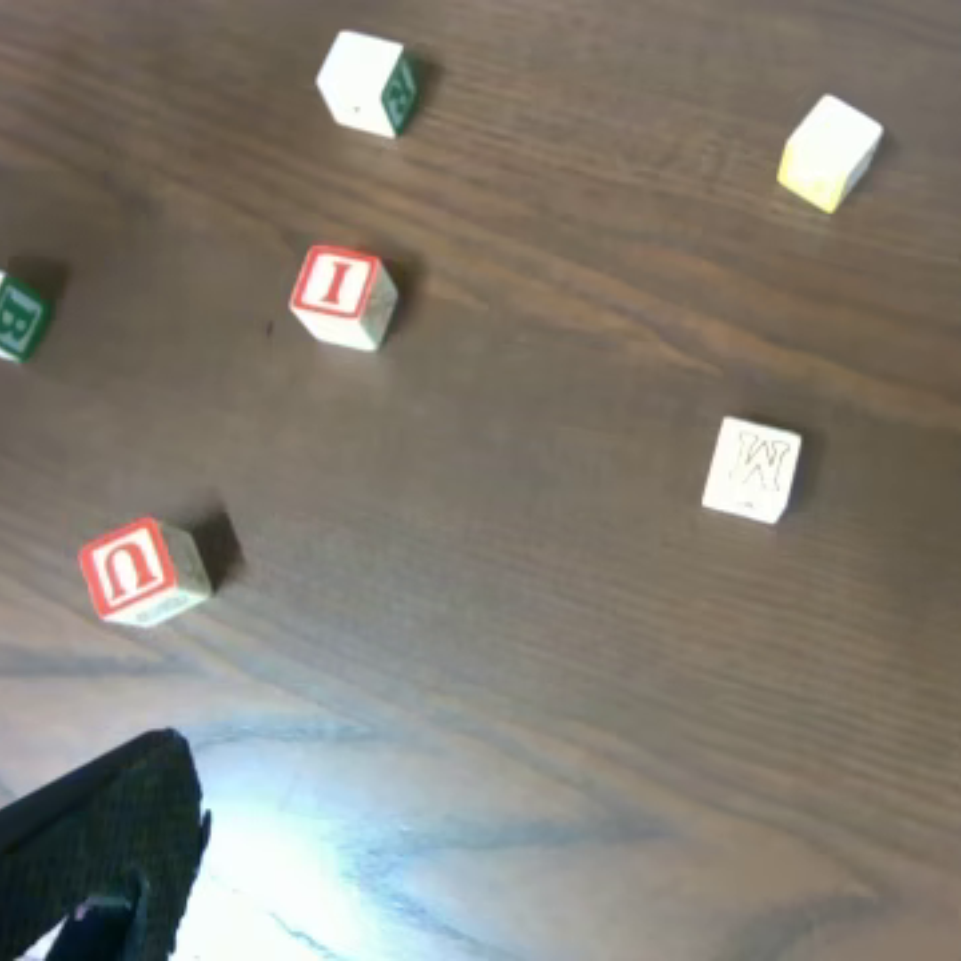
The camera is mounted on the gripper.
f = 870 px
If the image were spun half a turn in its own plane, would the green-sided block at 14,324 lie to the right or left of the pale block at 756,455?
right

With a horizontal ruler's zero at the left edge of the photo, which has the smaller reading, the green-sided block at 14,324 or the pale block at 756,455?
the green-sided block

